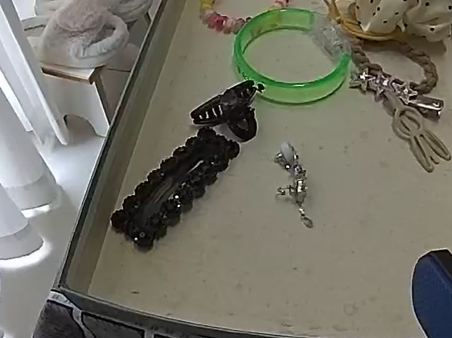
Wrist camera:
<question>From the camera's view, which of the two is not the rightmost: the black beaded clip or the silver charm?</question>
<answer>the black beaded clip</answer>
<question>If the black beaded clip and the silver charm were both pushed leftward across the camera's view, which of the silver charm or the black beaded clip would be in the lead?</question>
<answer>the black beaded clip</answer>
